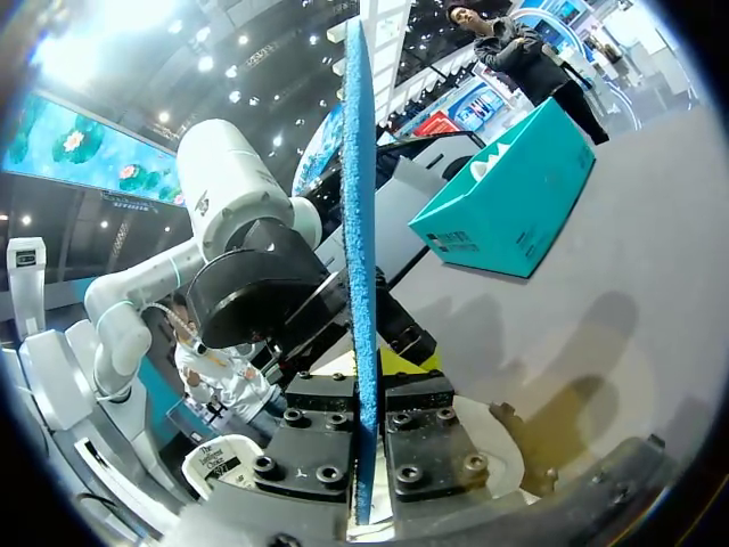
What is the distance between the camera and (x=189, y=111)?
312.1 cm

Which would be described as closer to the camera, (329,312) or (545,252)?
(329,312)

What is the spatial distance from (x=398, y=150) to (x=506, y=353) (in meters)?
2.649

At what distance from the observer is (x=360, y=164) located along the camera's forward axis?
0.065 meters

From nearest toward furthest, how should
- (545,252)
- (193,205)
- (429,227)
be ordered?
(193,205), (545,252), (429,227)

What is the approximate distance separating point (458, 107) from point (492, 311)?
7.130 meters

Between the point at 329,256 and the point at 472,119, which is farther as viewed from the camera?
the point at 472,119

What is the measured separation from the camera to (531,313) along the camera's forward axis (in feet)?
0.725

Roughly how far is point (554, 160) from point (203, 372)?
1.762 metres

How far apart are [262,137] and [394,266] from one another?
197.32 inches

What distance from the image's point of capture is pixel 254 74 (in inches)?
138.16

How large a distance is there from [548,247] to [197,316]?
38.1 cm

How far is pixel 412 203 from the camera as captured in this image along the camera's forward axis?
257.1 cm

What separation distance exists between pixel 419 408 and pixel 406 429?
1.2cm

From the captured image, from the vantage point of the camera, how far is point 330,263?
256.1cm

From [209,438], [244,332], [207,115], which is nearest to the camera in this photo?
[244,332]

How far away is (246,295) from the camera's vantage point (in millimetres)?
110

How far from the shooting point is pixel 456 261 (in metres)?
0.513

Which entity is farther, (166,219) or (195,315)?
(166,219)

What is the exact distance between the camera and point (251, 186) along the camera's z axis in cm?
17.4

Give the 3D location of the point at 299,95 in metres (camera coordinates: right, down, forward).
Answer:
(-1.747, -4.135, 4.732)

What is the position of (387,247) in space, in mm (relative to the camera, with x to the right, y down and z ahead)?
(195, -162, 2605)

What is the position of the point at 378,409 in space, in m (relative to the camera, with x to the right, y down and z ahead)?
(0.003, 0.054, 0.077)
